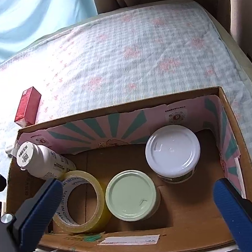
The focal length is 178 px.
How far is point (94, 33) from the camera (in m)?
0.519
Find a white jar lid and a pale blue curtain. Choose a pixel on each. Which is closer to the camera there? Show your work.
White jar lid: pixel (173, 149), depth ≈ 21.5 cm
Pale blue curtain: pixel (15, 7), depth ≈ 64.1 cm
Compare the depths: 21.5 < 64.1
Closer to the camera: white jar lid
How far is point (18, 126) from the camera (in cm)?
41.2
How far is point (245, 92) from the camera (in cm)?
27.2
